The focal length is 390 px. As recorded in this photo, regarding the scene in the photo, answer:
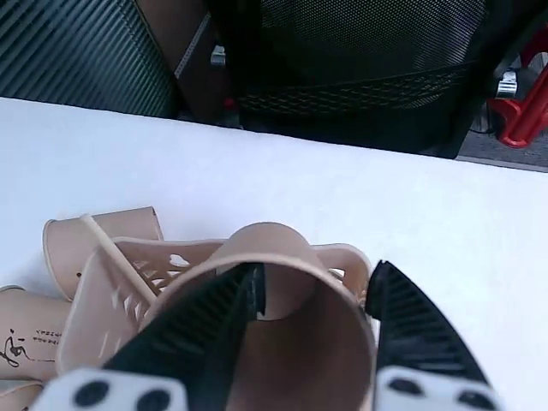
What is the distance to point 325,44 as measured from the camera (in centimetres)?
54.1

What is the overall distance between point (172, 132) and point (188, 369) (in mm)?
404

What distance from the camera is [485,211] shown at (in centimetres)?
37.6

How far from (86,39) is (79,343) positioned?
3.230 feet

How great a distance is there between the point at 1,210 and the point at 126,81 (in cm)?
79.1

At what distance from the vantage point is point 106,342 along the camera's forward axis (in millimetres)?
212

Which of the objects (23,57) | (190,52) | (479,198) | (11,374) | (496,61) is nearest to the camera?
(11,374)

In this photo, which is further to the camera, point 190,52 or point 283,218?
point 190,52

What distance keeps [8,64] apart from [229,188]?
68.2cm

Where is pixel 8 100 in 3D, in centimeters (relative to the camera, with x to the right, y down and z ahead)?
(-35.7, -13.7, 50.1)

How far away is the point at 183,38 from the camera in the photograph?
1205 mm

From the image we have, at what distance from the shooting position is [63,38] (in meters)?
0.898

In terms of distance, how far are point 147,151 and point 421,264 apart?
0.317m

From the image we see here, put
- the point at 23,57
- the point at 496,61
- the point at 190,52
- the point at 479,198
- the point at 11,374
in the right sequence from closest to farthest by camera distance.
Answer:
1. the point at 11,374
2. the point at 479,198
3. the point at 496,61
4. the point at 23,57
5. the point at 190,52

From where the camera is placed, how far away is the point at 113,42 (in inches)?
41.12

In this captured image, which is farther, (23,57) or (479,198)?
(23,57)

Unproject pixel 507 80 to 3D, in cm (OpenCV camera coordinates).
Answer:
(33.3, -18.5, 57.4)

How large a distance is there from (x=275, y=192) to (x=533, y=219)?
0.820ft

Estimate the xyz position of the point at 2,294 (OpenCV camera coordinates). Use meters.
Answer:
(-0.210, 0.067, 0.289)

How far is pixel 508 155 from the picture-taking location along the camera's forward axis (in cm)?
114.4

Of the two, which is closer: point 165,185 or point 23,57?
point 165,185

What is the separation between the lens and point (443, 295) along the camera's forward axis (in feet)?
1.115

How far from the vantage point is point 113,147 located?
1.475ft
